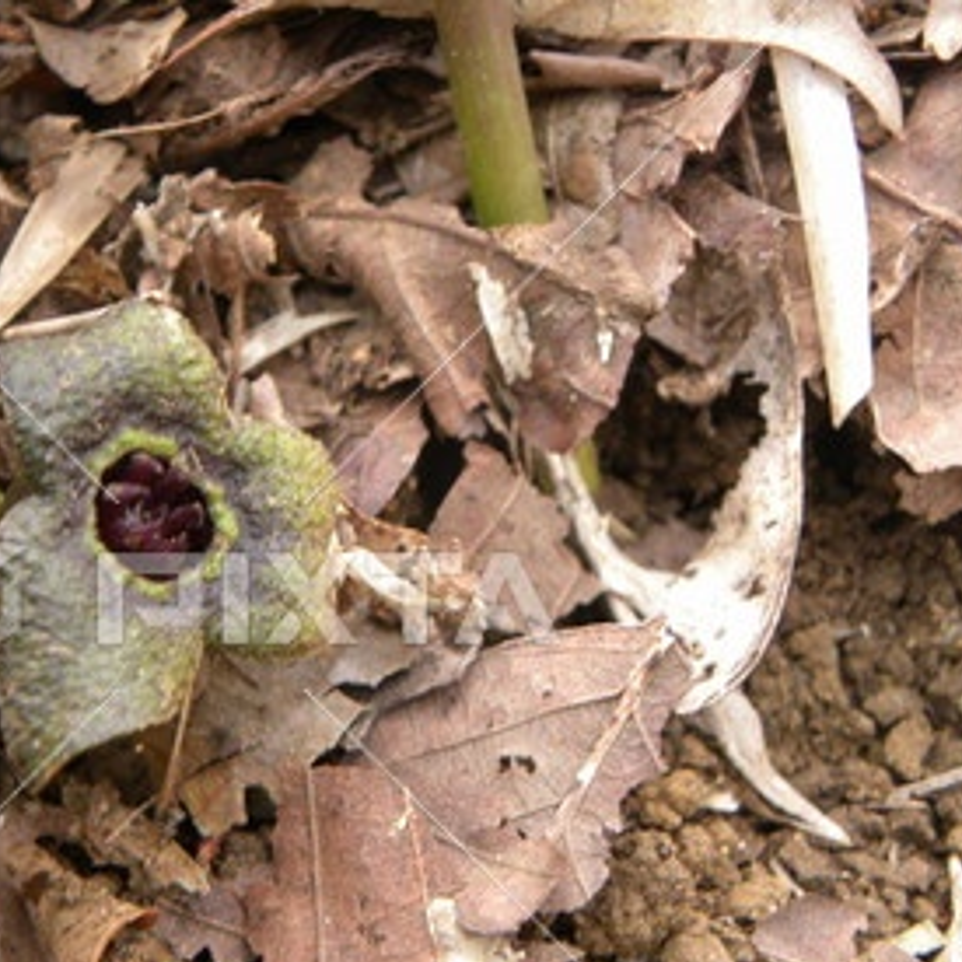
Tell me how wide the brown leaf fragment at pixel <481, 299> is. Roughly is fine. Roughly 2 centimeters.
